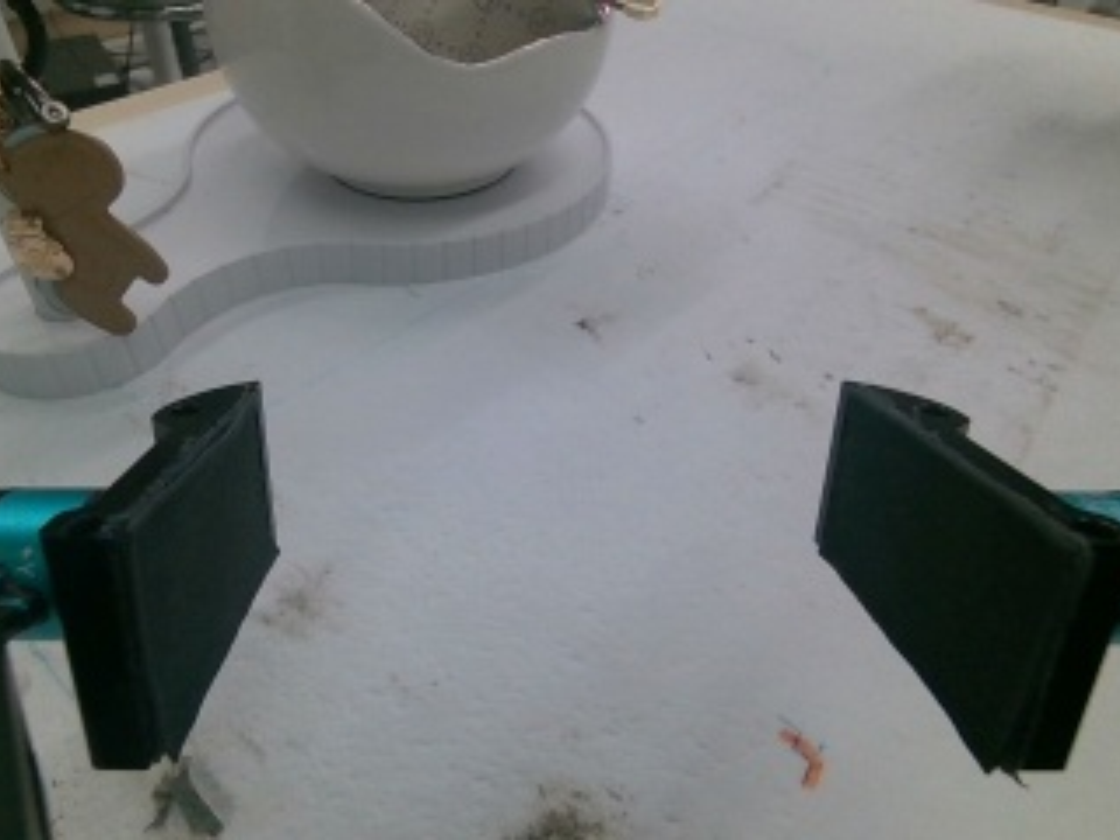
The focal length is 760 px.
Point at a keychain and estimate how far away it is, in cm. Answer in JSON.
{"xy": [54, 166], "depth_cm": 17.4}
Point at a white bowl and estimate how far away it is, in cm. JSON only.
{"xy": [414, 120], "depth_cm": 22.5}
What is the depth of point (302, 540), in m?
0.18
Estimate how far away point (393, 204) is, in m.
0.27
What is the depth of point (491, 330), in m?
0.24
